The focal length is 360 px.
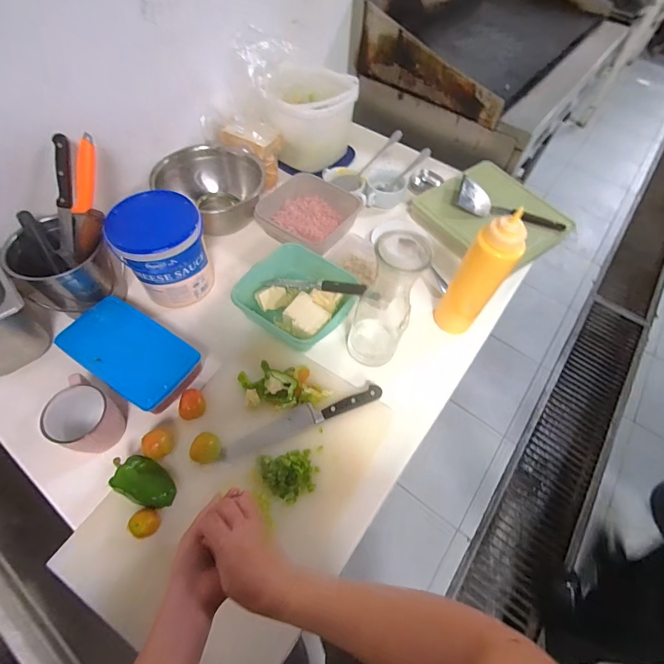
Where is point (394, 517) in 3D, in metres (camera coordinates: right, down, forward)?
(0.217, 0.649, 1.275)

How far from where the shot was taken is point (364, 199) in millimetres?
924

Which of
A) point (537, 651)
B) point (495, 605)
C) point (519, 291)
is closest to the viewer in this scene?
point (537, 651)

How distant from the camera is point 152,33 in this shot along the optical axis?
29.98 inches

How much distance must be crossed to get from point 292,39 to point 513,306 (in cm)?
147.2

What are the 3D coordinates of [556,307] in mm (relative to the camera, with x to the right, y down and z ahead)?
(1101, -121, 1783)

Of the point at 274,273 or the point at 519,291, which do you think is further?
the point at 519,291

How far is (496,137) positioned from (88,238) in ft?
3.572

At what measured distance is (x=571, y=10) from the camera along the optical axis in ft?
5.838

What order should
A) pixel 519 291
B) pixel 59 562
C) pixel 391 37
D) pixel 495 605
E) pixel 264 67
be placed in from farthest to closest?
pixel 519 291 > pixel 495 605 > pixel 391 37 > pixel 264 67 > pixel 59 562

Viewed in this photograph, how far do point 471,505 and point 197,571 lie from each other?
118.1 centimetres

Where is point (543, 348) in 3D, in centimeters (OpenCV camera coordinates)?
(101.6, 8.2, 175.4)

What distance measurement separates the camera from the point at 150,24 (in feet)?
2.480

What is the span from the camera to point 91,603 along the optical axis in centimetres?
49.3

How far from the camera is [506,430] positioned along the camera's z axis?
58.97 inches

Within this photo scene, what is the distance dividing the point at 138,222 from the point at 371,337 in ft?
1.564

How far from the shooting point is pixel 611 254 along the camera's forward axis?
2.207 metres

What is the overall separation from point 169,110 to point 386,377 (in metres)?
0.799

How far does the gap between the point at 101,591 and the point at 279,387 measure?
371 mm

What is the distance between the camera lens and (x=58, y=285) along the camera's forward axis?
2.115ft

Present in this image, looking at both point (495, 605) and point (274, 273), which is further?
point (495, 605)

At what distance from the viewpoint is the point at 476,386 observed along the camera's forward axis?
1591mm

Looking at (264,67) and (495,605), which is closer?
(264,67)
